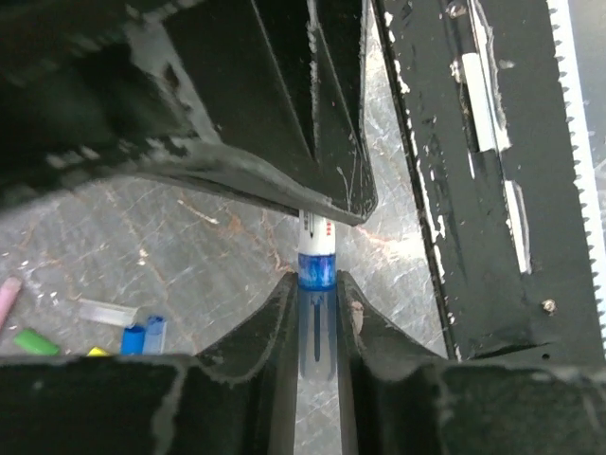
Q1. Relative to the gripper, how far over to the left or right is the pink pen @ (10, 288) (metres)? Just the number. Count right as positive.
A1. -0.232

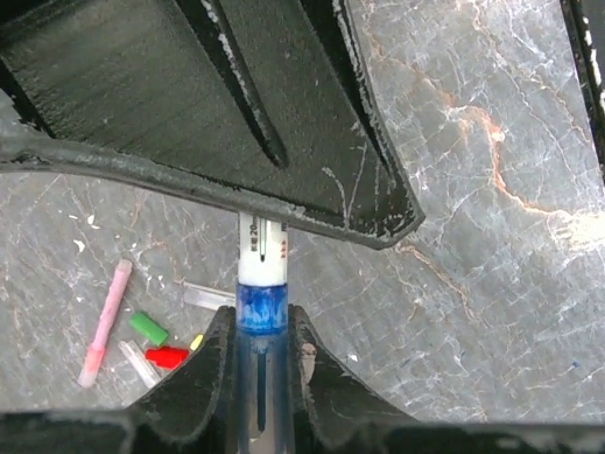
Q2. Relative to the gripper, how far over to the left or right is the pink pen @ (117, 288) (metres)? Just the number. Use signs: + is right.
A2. -0.115

